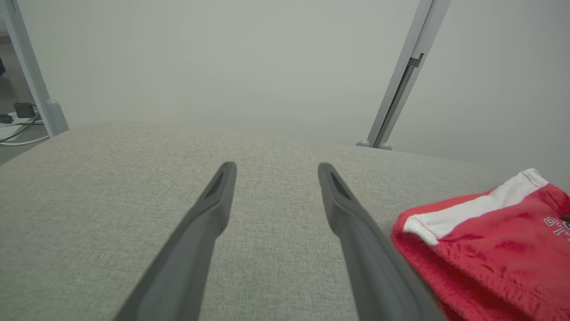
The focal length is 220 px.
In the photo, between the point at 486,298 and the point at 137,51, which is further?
the point at 137,51

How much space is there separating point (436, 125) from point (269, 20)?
1.841 feet

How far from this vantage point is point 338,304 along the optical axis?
0.488 ft

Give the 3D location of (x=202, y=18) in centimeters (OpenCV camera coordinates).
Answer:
(-19.9, -32.8, 51.7)

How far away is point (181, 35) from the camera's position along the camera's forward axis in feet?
1.766

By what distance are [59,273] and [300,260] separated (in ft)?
0.564

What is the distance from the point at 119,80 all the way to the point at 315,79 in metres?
0.551

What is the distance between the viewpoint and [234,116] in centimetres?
65.1

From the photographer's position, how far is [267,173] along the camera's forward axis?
0.867 ft

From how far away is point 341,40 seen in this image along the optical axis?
0.534m

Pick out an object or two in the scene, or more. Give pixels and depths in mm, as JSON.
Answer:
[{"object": "metal post", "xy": [400, 84], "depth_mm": 602}]

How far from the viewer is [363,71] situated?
57.1 cm

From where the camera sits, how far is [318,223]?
20.6cm

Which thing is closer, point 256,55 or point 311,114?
point 256,55

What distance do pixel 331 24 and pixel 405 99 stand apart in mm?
291

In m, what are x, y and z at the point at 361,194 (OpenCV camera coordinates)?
(0.088, 0.047, 0.251)

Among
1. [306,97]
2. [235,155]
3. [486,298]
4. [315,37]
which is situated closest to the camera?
[486,298]

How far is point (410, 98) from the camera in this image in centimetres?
60.8
